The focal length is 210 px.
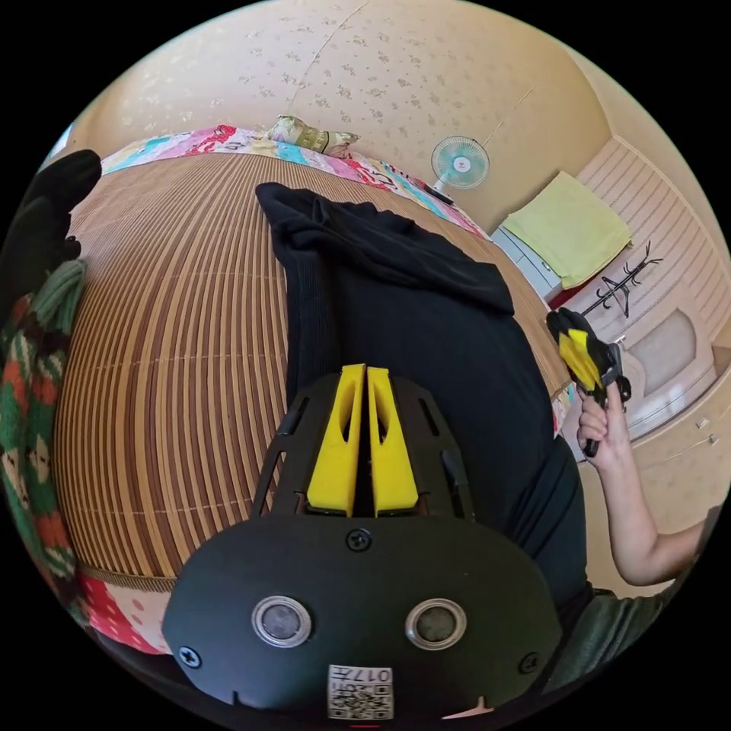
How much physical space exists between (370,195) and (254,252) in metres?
0.667

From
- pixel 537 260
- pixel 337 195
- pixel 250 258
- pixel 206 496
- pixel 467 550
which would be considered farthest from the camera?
pixel 537 260

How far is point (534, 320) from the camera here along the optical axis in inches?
29.33

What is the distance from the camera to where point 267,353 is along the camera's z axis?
20.8 centimetres

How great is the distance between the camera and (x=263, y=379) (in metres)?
0.194

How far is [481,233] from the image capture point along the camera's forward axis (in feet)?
4.018

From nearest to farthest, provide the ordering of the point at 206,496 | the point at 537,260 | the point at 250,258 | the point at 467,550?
the point at 467,550 → the point at 206,496 → the point at 250,258 → the point at 537,260

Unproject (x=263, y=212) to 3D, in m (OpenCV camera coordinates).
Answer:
(-0.208, -0.320, 0.327)

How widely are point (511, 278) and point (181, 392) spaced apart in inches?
50.43

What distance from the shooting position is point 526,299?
2.783ft

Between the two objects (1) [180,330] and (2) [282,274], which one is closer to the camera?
(1) [180,330]

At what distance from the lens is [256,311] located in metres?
0.225

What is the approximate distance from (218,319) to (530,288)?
1463mm

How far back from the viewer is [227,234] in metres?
0.260

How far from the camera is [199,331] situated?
0.181 metres

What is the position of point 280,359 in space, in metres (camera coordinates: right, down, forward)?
(-0.091, -0.015, 0.212)

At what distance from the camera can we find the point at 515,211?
1827mm

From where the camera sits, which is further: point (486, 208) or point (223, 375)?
point (486, 208)

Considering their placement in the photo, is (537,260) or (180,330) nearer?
(180,330)

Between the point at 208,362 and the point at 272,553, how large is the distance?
194mm

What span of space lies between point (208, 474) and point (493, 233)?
3232 mm

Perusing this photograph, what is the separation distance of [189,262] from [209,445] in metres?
0.248

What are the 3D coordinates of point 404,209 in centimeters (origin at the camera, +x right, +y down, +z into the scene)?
(15.2, -68.1, 73.1)
